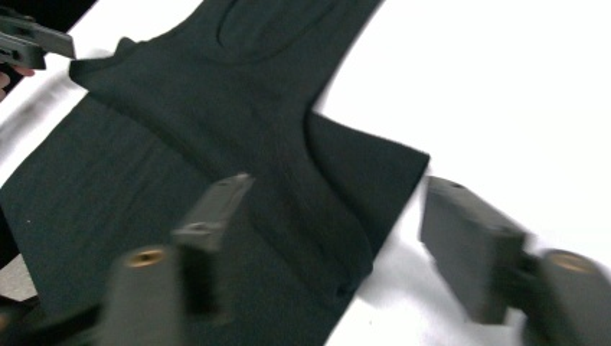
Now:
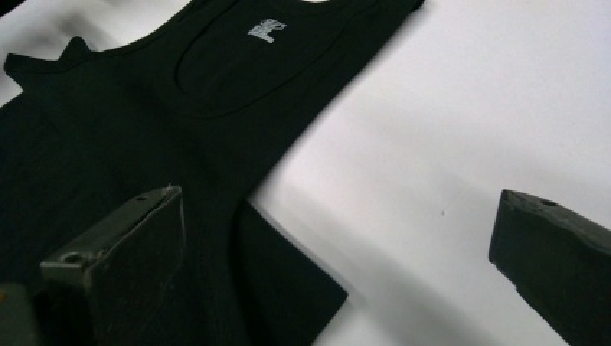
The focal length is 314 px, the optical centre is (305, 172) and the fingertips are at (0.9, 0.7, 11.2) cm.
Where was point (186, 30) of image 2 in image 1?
[218, 5]
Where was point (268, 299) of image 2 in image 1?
[352, 177]
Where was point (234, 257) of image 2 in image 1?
[310, 153]
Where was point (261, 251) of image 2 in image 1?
[335, 142]
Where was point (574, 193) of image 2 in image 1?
out of view
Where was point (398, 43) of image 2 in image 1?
out of view
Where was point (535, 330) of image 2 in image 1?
out of view
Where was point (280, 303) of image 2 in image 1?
[364, 178]
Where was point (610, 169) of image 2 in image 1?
out of view
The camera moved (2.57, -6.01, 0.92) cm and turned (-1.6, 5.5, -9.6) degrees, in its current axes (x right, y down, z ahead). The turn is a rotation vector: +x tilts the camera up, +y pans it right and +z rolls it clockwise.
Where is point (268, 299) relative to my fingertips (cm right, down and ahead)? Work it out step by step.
In image 1: (352, 177)
Lens distortion: small
With the camera's turn undone = (352, 177) rotated by (1.6, -5.5, 9.6) degrees = (321, 173)
Shift in y = 173 - 299 = -126 px
Pixels from centre = 173 - 172 = 1 px
Depth = (focal length × move down - pixels from centre × move ahead) / shift = (314 × (-6.01) - 1 × 0.92) / (-126) = (-1887.14 - 0.92) / (-126) = -1888.06 / (-126) = 15.0 cm
Right of the camera = (x - centre x) × depth / focal length = (268 - 305) × 15.0 / 314 = -1.8 cm
Down from the camera = (y - centre y) × depth / focal length = (299 - 172) × 15.0 / 314 = 6.1 cm
From the fingertips = (right, down, depth) - fingertips = (-1.8, 6.1, 15.0) - (0.9, 0.7, 11.2) = (-2.7, 5.4, 3.8) cm
Would the fingertips close on that exact spot? no
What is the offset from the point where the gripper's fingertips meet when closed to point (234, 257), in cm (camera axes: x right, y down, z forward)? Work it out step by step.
In image 1: (310, 153)
Lens distortion: small
With the camera's turn undone = (310, 153) rotated by (1.6, -5.5, 9.6) degrees = (284, 143)
Shift in y = 143 - 257 = -114 px
Pixels from centre = 143 - 172 = -29 px
Depth = (focal length × move down - pixels from centre × move ahead) / shift = (314 × (-6.01) - (-29) × 0.92) / (-114) = (-1887.14 - (-26.68)) / (-114) = -1860.46 / (-114) = 16.3 cm
Right of the camera = (x - centre x) × depth / focal length = (234 - 305) × 16.3 / 314 = -3.7 cm
Down from the camera = (y - centre y) × depth / focal length = (257 - 172) × 16.3 / 314 = 4.4 cm
From the fingertips = (right, down, depth) - fingertips = (-3.7, 4.4, 16.3) - (0.9, 0.7, 11.2) = (-4.6, 3.7, 5.1) cm
Would the fingertips close on that exact spot? no
